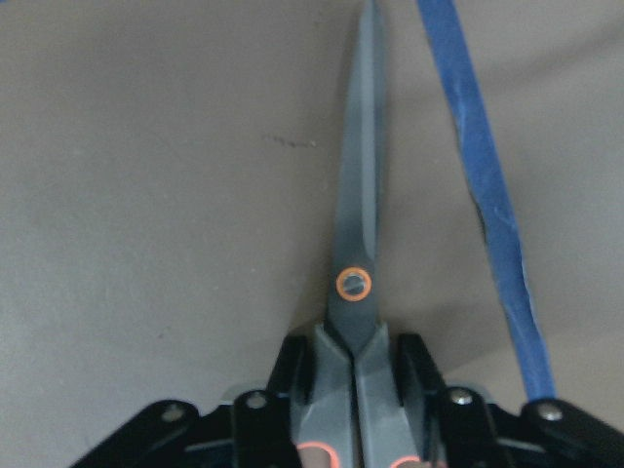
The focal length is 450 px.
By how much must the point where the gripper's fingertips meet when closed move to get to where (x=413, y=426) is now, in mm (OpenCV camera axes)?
(17, -2, -29)

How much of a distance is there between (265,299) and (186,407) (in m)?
0.042

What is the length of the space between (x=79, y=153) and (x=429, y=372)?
12.1 centimetres

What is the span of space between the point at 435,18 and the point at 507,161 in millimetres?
46

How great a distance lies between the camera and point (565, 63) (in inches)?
5.03

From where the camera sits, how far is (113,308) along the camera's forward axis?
14.3cm

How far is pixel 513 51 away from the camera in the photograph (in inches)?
4.98

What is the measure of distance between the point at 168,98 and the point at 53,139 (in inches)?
1.43

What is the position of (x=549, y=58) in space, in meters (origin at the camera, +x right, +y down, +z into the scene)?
(0.066, -0.049, 0.127)

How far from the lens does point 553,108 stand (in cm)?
13.1

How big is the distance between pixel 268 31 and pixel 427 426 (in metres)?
0.117

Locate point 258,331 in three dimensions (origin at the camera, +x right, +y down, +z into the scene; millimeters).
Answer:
(-19, 32, 146)

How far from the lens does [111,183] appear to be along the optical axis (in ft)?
0.443

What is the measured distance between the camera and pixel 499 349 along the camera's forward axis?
0.148 m

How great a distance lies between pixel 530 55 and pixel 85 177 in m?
0.134

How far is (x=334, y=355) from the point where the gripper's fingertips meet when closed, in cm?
3.1

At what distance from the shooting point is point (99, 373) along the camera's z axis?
5.81 inches

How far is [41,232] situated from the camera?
0.452 feet

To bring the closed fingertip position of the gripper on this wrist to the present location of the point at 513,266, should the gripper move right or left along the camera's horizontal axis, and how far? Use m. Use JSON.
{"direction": "right", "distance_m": 0.050}

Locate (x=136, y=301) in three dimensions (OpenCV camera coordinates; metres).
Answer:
(-0.057, 0.022, 0.143)

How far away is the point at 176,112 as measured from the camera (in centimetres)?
13.1
